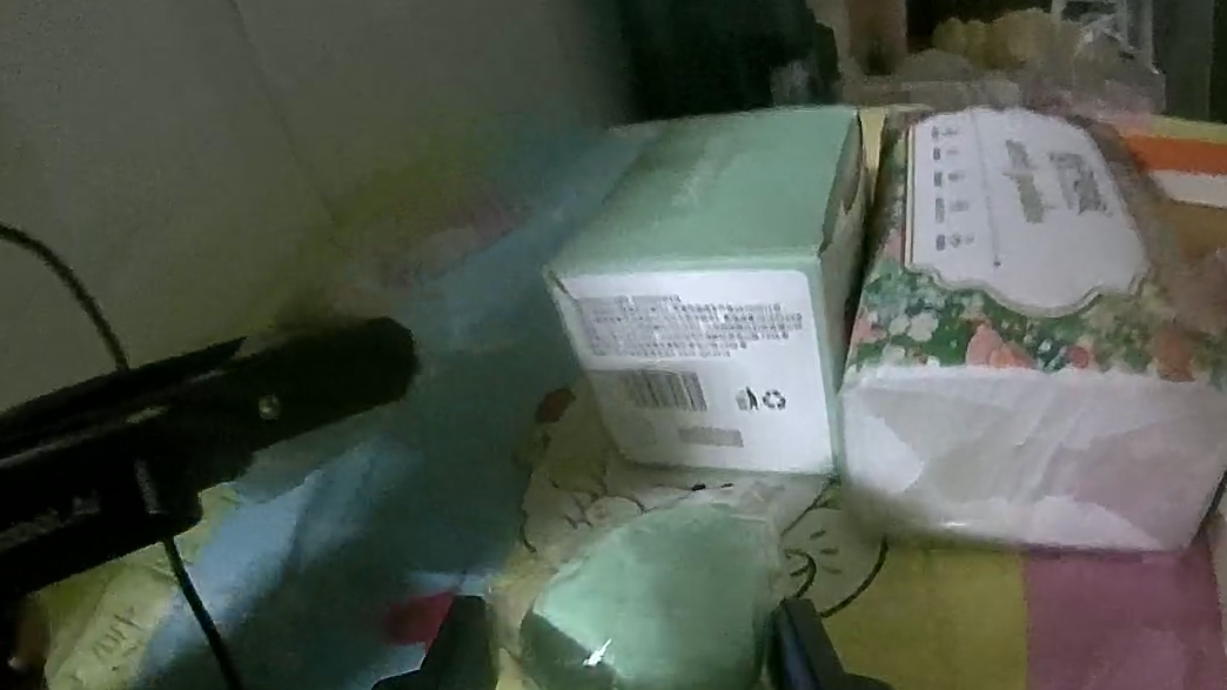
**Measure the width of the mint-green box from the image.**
Best guess: 6.8 centimetres.

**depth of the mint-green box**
15.6 centimetres.

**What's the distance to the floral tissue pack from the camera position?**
Roughly 12.1 centimetres.

